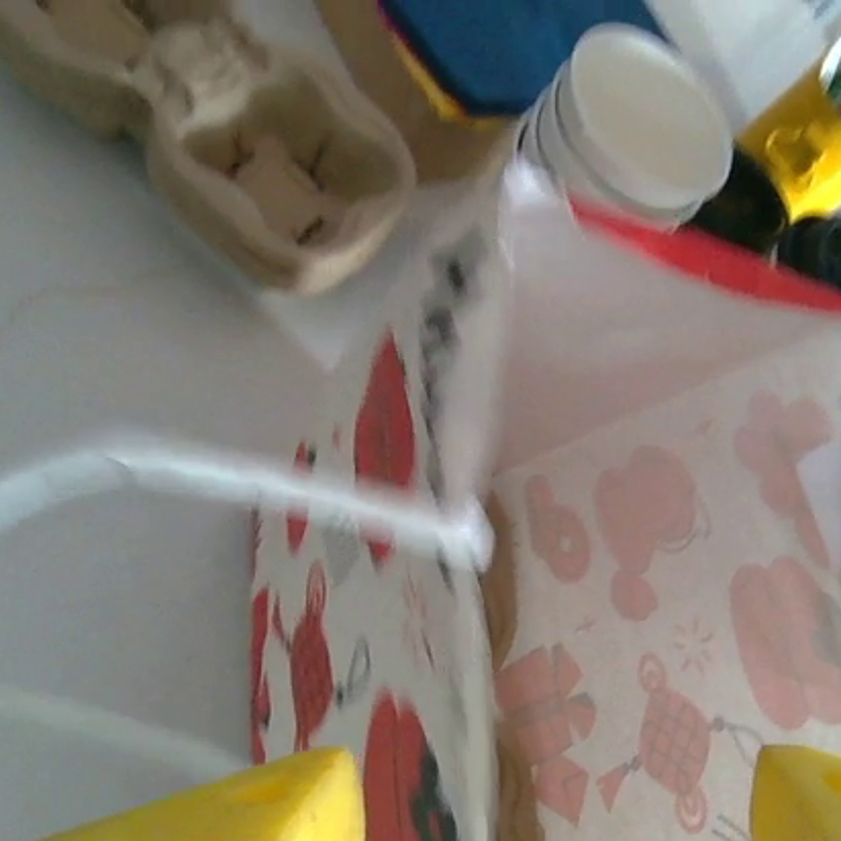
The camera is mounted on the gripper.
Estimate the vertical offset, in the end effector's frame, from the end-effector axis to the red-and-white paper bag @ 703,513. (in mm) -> down by 32 mm
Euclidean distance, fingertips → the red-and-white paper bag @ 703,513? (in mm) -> 143 mm
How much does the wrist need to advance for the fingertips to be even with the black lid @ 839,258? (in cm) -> 40.6 cm
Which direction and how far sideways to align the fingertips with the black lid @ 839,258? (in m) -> right by 0.168 m
